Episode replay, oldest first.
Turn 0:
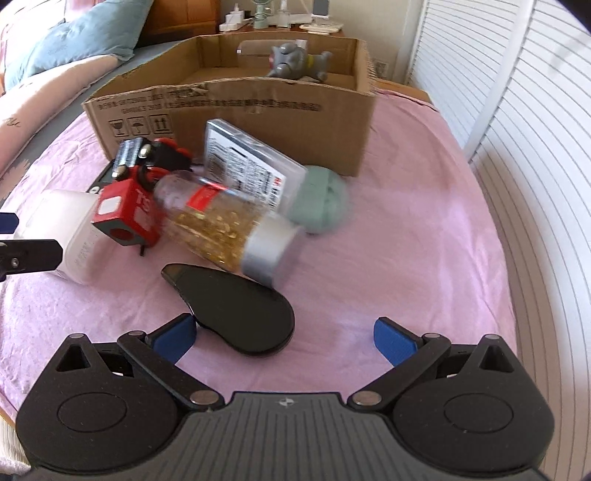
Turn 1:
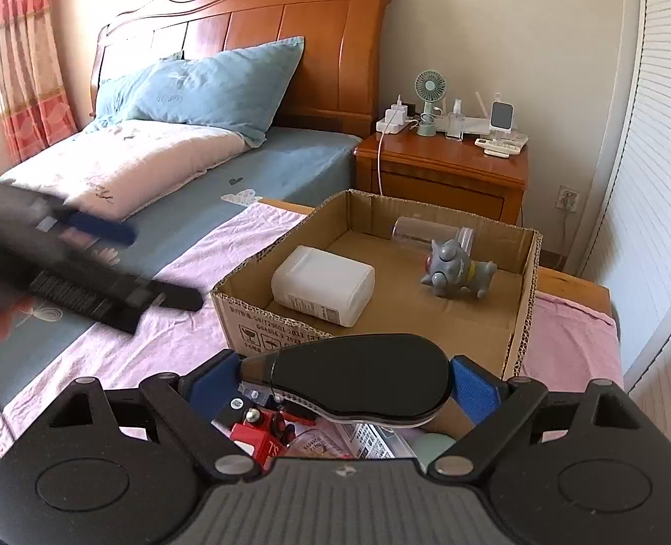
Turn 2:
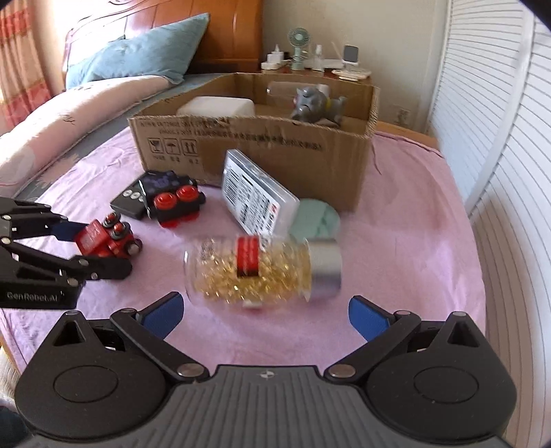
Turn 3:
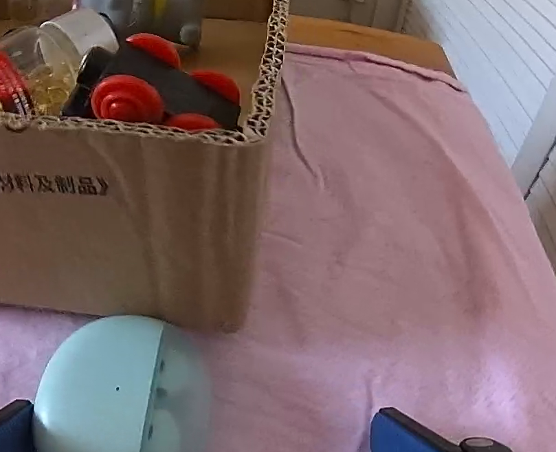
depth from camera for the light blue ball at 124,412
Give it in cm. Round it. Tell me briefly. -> About 12cm from the camera.
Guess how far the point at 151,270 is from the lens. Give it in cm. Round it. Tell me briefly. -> I'd say 14cm.
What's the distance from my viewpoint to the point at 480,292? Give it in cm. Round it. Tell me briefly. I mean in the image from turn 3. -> I'd estimate 19cm.
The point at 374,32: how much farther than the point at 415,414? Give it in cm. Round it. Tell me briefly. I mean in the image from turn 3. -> Something like 22cm.
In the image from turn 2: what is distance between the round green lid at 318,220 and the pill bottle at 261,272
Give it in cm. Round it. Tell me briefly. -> It's about 8cm.
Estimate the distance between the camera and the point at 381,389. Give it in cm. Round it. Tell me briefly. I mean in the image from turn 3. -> 16cm from the camera.
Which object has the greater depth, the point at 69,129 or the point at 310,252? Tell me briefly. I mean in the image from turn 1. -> It would be the point at 69,129.
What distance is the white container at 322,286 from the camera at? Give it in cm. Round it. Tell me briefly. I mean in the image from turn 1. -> The depth is 34cm.
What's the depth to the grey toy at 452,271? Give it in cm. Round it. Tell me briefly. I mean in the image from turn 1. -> The depth is 36cm.
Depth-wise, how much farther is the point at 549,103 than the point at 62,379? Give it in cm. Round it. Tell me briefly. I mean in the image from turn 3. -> About 37cm.
